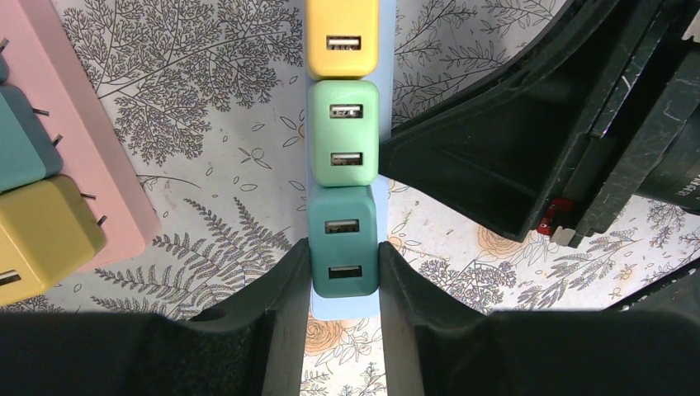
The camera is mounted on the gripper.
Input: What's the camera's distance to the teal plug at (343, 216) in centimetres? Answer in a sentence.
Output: The teal plug at (343, 216) has a depth from the camera of 13.0 centimeters.
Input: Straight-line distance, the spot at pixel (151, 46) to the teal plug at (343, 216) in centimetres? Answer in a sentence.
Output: Measured in 3D, the distance from the spot at pixel (151, 46) to the teal plug at (343, 216) is 14.2 centimeters.
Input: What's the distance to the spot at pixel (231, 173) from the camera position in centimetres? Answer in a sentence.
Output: The spot at pixel (231, 173) is at a depth of 20.6 centimeters.
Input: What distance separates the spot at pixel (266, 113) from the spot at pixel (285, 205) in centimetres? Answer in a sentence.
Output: The distance of the spot at pixel (266, 113) from the spot at pixel (285, 205) is about 5.5 centimeters.
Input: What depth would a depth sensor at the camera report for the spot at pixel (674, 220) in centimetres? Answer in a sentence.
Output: Seen from the camera, the spot at pixel (674, 220) lies at a depth of 25.5 centimeters.
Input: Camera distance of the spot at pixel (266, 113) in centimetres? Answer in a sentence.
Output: By my estimate, the spot at pixel (266, 113) is 19.8 centimeters from the camera.
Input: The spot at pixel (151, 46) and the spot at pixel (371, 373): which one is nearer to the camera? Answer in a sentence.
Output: Between the spot at pixel (151, 46) and the spot at pixel (371, 373), the lens is nearest to the spot at pixel (151, 46).
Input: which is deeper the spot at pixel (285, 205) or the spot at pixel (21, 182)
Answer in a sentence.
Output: In terms of distance to the camera, between the spot at pixel (285, 205) and the spot at pixel (21, 182) the larger belongs to the spot at pixel (285, 205).
